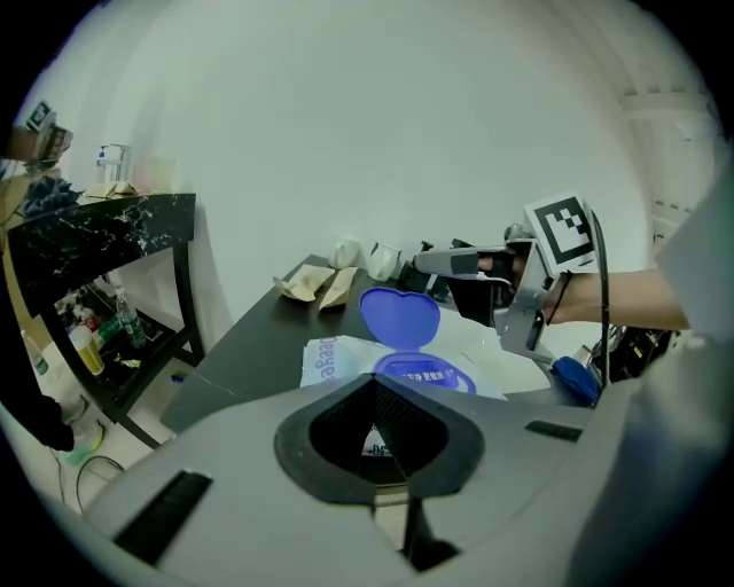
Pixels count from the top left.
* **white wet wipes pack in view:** Y
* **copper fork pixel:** can't see any copper fork
